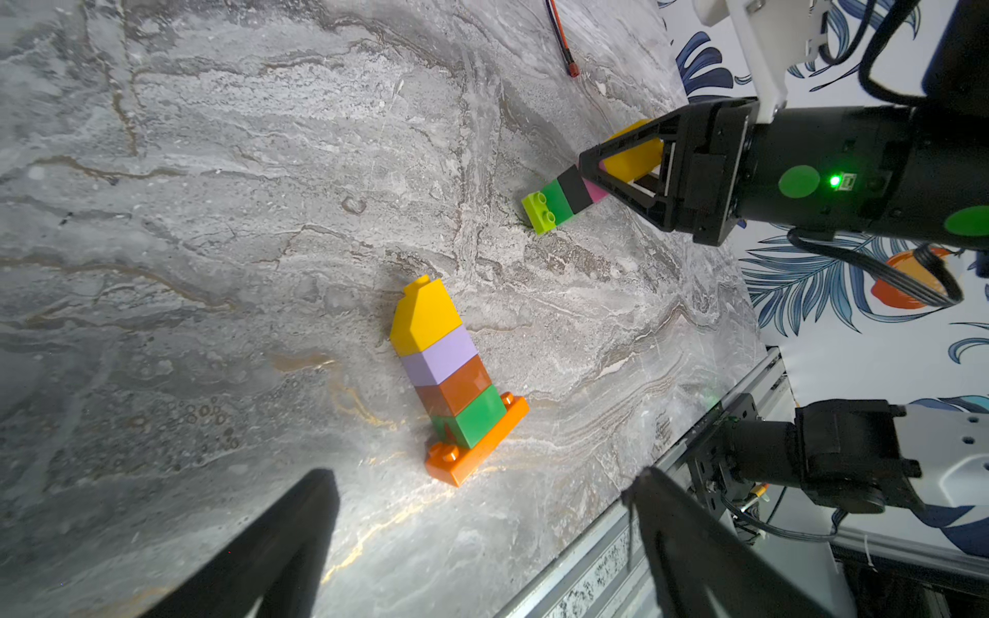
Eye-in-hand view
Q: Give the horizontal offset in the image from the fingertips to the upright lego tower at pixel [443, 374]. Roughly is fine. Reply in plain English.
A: The arm's lateral step to align the jaws with the upright lego tower at pixel [443, 374] is 1 in left.
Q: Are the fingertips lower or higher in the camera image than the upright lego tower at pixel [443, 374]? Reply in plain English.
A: The fingertips are lower in the camera image.
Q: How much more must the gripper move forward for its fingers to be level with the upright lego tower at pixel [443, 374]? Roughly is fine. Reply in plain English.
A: The approach depth from the fingertips to the upright lego tower at pixel [443, 374] is about 4 in.
